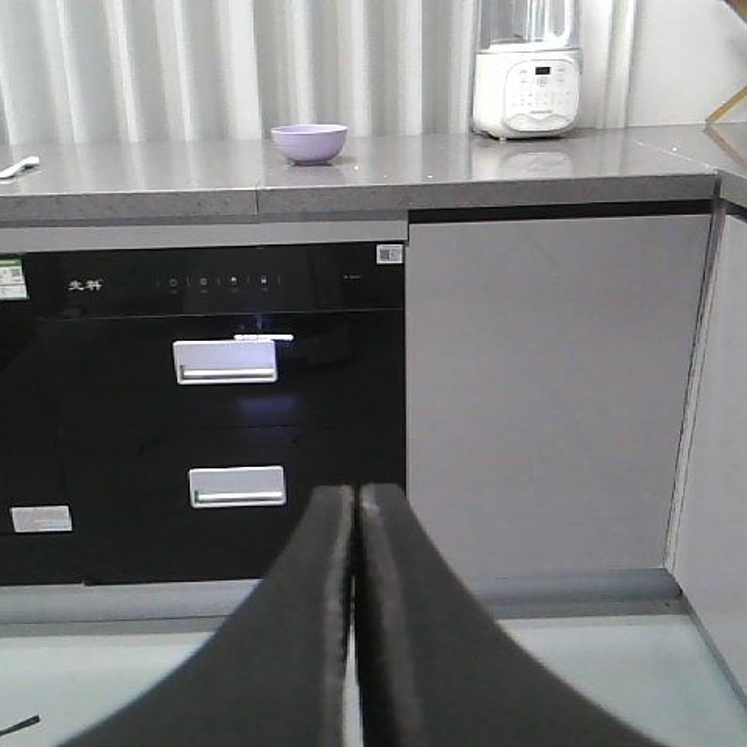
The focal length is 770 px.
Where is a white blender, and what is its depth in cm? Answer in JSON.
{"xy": [526, 69], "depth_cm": 147.1}
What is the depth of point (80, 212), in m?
1.14
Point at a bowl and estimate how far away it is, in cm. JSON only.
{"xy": [305, 143], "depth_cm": 128.5}
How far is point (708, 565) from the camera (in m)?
1.23
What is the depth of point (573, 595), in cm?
144.3
